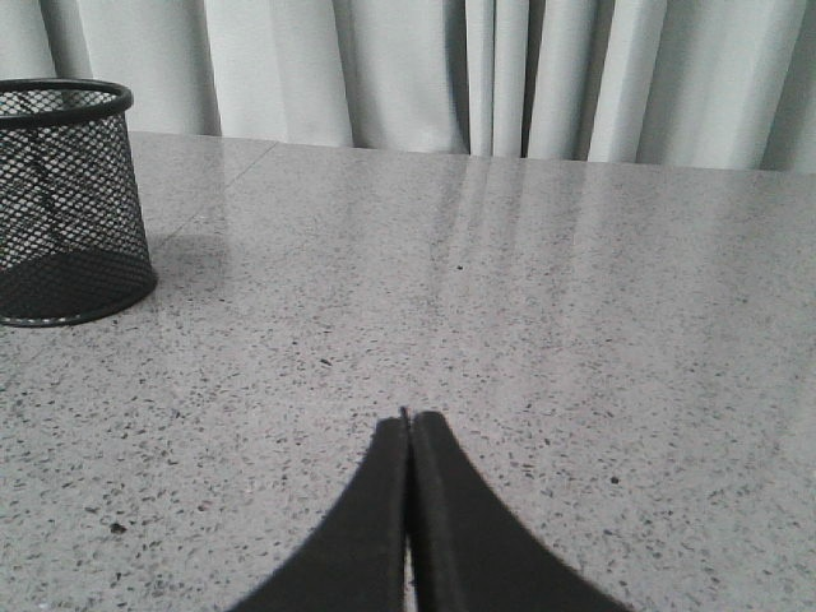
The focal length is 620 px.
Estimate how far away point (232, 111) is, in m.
0.600
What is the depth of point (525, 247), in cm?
39.3
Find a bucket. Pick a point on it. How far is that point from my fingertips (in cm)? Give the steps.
Where the fingertips would meet: pixel (416, 462), depth ≈ 11.7 cm
Bucket: pixel (65, 203), depth ≈ 27.0 cm
Forward = object depth - fingertip depth = 27.0 - 11.7 = 15.3 cm
Right of the fingertips ≈ -14.9 cm
Down from the fingertips ≈ -7.0 cm
Distance = sqrt(forward^2 + right^2 + down^2) = sqrt(15.3^2 + (-14.9)^2 + (-7.0)^2) = 22.5 cm
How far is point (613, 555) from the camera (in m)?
0.188
